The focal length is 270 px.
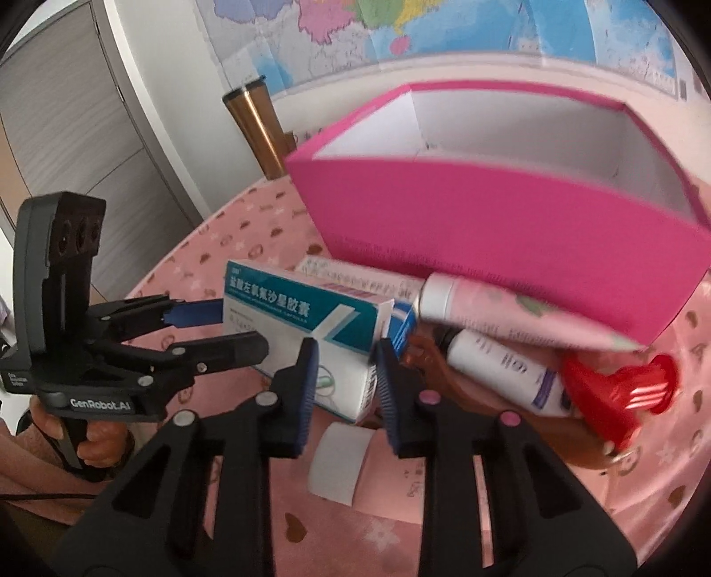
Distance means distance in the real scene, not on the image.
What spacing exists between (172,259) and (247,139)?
0.815 ft

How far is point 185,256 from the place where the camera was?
1.202ft

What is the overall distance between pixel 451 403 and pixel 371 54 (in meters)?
0.455

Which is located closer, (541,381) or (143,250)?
(541,381)

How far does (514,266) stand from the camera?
13.5cm

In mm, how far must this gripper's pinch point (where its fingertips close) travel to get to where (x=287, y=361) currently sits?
41

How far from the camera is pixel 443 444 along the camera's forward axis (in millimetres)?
59

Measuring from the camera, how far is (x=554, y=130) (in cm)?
21.4

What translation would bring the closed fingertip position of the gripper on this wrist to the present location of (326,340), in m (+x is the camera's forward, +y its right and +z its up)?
(0.008, -0.011, 0.006)

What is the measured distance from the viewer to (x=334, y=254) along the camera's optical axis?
0.838 feet

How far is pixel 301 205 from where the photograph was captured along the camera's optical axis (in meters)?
0.361

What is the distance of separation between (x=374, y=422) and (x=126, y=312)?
0.178 metres

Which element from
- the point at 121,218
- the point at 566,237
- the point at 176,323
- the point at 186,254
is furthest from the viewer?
the point at 121,218

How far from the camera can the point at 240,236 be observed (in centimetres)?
35.0

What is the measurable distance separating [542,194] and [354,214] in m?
0.126

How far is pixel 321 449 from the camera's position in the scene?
0.373 feet

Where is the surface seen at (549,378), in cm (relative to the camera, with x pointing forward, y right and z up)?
(11.3, 11.3, -5.5)

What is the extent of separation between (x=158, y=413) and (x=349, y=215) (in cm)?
17.0

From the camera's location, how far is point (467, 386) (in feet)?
0.447

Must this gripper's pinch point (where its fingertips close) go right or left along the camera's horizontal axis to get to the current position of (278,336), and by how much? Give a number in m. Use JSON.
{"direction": "left", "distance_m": 0.039}

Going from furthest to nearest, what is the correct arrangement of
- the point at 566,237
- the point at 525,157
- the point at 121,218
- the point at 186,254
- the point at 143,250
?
the point at 143,250 > the point at 121,218 > the point at 186,254 > the point at 525,157 > the point at 566,237

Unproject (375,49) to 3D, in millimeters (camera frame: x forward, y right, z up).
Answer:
(305, 46, 349)

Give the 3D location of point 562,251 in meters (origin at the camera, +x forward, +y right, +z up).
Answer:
(0.106, 0.109, 0.014)

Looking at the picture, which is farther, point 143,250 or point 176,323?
point 143,250

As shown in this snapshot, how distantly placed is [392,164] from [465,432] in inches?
5.05

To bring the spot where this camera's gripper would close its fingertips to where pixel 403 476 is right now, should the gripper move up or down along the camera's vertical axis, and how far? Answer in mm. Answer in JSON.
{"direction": "down", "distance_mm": 50}

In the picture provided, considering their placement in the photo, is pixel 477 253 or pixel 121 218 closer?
pixel 477 253
